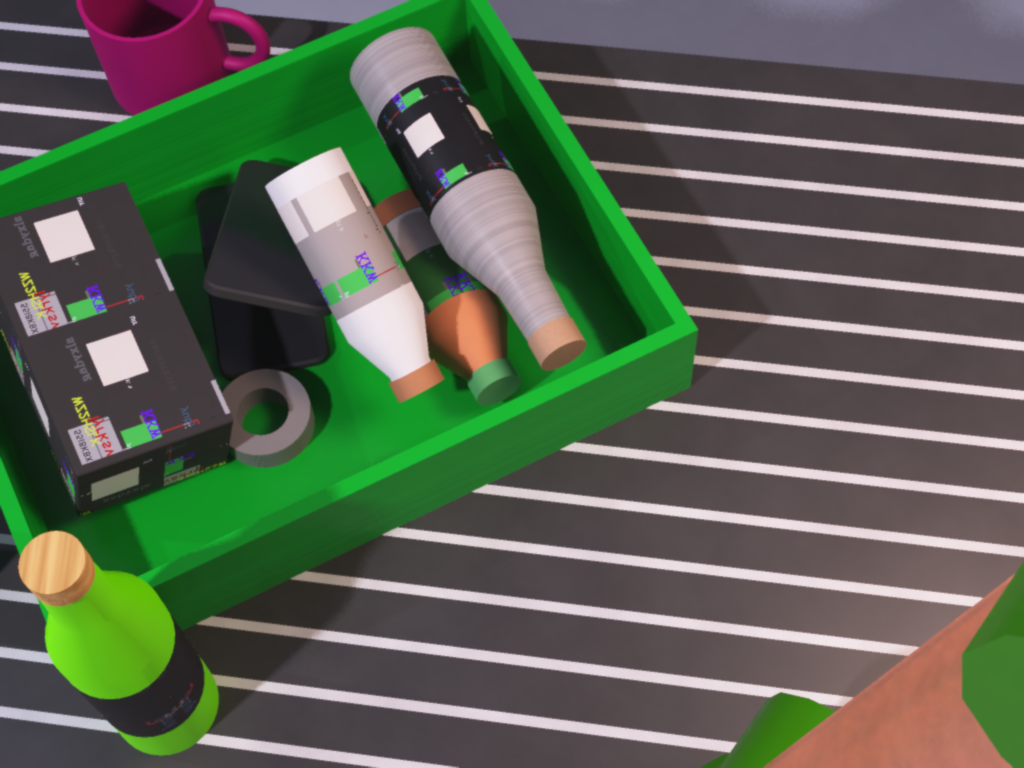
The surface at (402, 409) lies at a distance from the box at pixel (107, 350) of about 18 centimeters.
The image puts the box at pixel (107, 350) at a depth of 95 centimeters.
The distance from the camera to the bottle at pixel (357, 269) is 93 centimeters.
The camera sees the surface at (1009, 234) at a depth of 107 centimeters.
